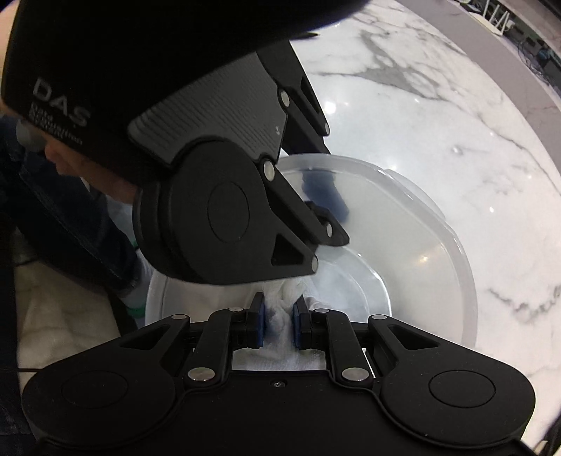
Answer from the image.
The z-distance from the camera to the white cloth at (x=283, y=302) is 125 mm.
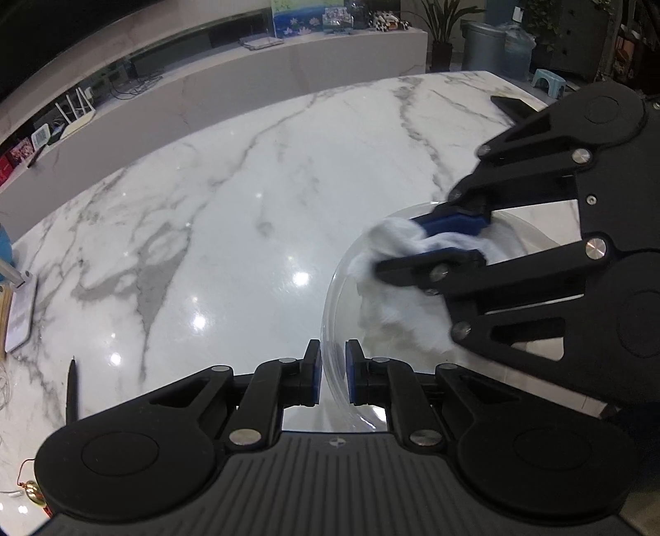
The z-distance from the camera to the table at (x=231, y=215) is 290 mm.
